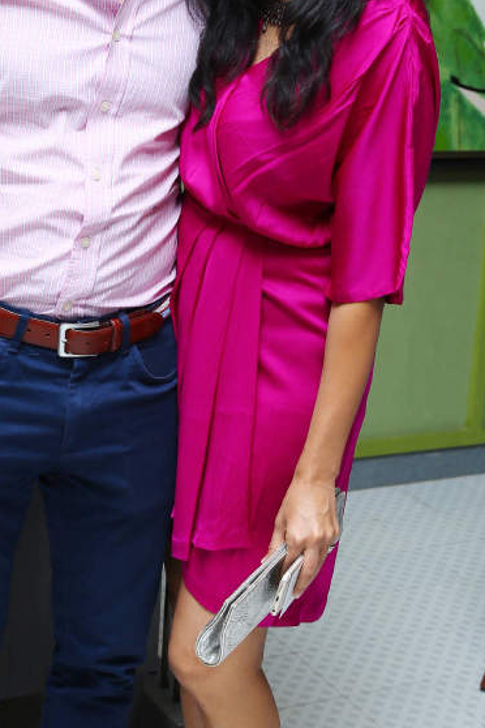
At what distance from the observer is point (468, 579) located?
3.45 meters

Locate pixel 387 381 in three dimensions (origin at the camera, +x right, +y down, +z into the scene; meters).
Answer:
(0.41, 0.05, 4.00)

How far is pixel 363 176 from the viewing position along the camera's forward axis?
164 centimetres

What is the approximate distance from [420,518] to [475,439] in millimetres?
486

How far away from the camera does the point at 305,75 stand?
1.63 metres

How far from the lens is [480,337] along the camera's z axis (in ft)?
13.5

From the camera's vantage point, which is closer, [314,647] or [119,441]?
[119,441]

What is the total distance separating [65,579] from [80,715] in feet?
0.67

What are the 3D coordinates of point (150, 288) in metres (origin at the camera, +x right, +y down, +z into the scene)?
(-0.12, -0.10, 1.84)

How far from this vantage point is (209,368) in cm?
182

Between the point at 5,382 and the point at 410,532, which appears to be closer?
the point at 5,382

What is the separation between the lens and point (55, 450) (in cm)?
179

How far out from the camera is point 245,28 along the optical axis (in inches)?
68.5

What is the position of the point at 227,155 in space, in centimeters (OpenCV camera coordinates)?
(-2, -26, 172)

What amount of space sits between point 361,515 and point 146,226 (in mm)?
2110

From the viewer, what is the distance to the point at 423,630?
316cm

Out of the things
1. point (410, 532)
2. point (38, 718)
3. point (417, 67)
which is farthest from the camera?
point (410, 532)

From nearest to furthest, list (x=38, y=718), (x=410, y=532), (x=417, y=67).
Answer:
1. (x=417, y=67)
2. (x=38, y=718)
3. (x=410, y=532)

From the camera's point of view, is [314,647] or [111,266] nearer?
[111,266]

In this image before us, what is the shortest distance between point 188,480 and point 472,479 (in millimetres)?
2409

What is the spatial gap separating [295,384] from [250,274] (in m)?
0.15

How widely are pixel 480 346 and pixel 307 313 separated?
245 centimetres

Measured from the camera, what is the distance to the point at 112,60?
1.72m
